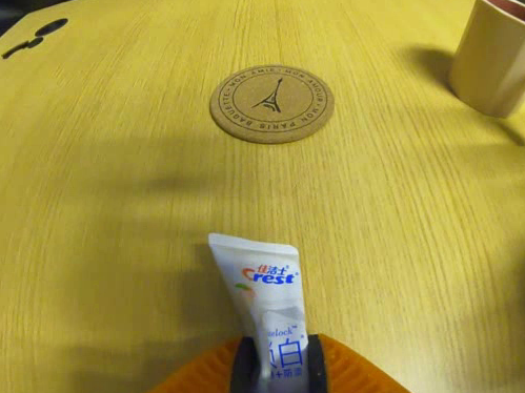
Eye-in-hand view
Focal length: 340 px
Can I get the width of the round brown coaster? Tell me briefly. -> About 3.6 in, judging by the image.
Which one is more distant from the lens: the toothpaste or the round brown coaster? Answer in a sentence. -> It would be the round brown coaster.
